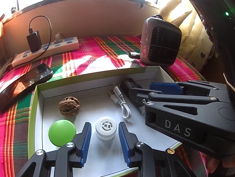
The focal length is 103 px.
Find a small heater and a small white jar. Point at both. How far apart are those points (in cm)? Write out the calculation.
Small heater: at (160, 40), depth ≈ 19.2 cm
Small white jar: at (106, 129), depth ≈ 12.0 cm
Difference across the image ≈ 21.9 cm
Depth difference = 19.2 − 12.0 = 7.2 cm
Straight-line distance = √(difference across the image² + depth difference²) = √(21.9² + 7.2²) = 23.1 cm
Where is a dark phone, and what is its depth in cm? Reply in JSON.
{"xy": [24, 85], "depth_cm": 17.8}
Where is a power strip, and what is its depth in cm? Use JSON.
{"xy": [47, 52], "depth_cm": 26.9}
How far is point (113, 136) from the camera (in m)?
0.129
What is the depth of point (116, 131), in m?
0.137
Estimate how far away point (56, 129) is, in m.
0.103
